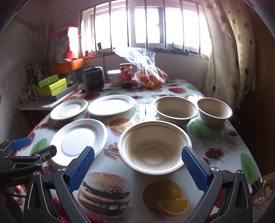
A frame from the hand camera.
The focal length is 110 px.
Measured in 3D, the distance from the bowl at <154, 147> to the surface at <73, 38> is 37 in.
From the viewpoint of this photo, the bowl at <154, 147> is 9 in away.
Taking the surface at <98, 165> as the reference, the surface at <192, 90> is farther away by 12 in.
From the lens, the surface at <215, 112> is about 12 in away.
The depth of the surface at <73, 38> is 22 in.
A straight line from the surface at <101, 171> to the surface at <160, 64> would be 30 in long.
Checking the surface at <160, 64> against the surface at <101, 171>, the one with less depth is the surface at <101, 171>.
